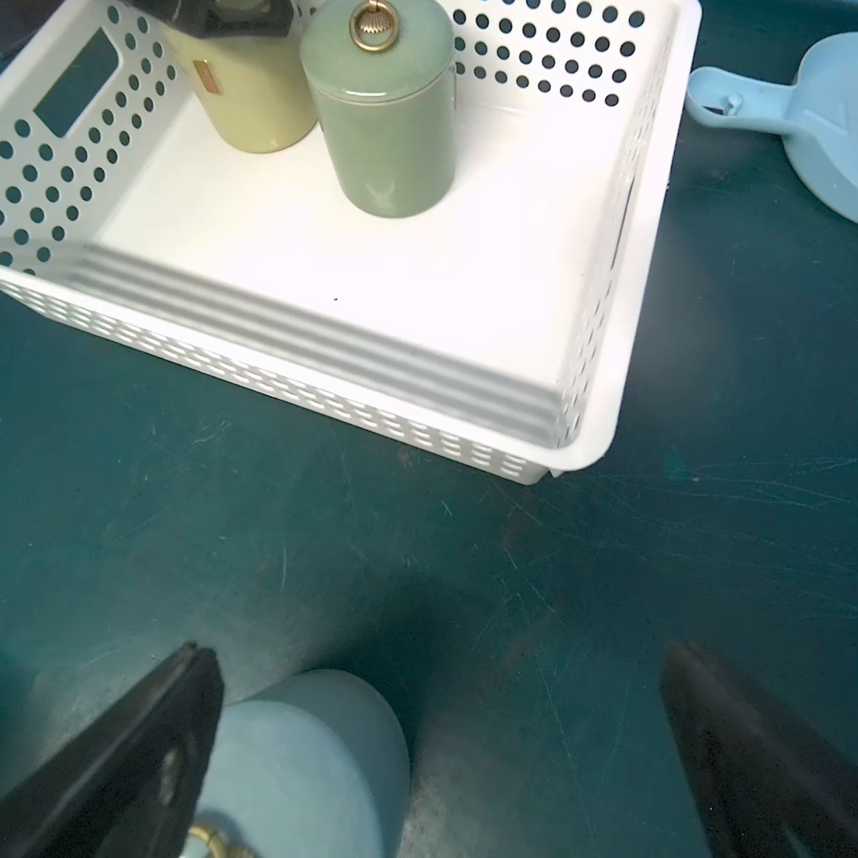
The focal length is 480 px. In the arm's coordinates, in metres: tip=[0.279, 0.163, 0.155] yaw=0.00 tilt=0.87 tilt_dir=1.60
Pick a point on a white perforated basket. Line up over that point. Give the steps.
White perforated basket: pixel (444, 326)
Where the gripper would land: (454, 656)
Offset right in the image ~ -0.005 m
Offset up in the image ~ 0.168 m
Image right, in the arm's axes = (cos(yaw), sin(yaw)) = (cos(0.00), sin(0.00)) = (1.000, 0.000)
Image up, in the arm's axes = (-sin(yaw), cos(yaw)) = (0.000, 1.000)
Move = offset right * image right + offset up * image up = -0.005 * (1.000, 0.000) + 0.168 * (0.000, 1.000) = (-0.005, 0.168) m
New position = tip + move = (0.279, 0.163) + (-0.005, 0.168) = (0.274, 0.331) m
Distance to move = sqrt((-0.005)**2 + 0.168**2) = 0.168 m
Lined up before the move (within 0.02 m)? 0.168 >= 0.02, so no
